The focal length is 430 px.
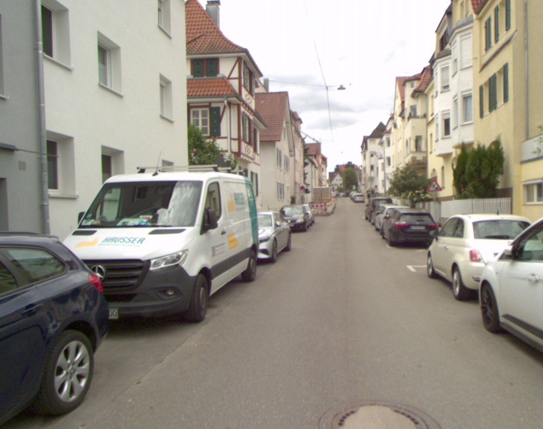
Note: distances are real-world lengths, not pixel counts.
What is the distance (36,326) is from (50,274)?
668 mm

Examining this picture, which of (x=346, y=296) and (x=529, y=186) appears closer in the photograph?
(x=346, y=296)

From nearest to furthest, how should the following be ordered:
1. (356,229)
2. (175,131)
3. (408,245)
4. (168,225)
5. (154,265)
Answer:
1. (154,265)
2. (168,225)
3. (175,131)
4. (408,245)
5. (356,229)

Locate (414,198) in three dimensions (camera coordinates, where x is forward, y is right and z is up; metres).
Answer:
(32.94, 11.43, 1.27)

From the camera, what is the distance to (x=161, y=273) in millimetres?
5741

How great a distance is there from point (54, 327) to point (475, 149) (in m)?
24.1

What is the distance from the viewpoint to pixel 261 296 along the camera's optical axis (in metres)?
8.53

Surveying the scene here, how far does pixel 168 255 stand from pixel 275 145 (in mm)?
32866

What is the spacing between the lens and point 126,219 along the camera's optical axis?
788 cm

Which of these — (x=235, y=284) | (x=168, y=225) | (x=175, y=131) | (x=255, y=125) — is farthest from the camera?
(x=255, y=125)

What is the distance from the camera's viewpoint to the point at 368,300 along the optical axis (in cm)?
766

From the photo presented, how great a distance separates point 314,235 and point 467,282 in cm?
1550

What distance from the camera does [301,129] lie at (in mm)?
58588

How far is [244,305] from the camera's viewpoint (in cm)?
775

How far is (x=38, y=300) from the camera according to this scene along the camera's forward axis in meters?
3.58

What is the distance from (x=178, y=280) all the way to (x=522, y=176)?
56.3ft

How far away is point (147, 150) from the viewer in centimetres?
1312

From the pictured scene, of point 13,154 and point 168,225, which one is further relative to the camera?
point 13,154

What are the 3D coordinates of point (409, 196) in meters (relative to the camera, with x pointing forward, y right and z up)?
(35.24, 11.75, 1.46)

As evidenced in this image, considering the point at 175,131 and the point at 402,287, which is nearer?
the point at 402,287

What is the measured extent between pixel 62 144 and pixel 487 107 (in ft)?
65.8

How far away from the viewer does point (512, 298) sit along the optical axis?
4289mm

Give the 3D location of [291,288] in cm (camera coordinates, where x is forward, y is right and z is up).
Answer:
(901, 48, -156)
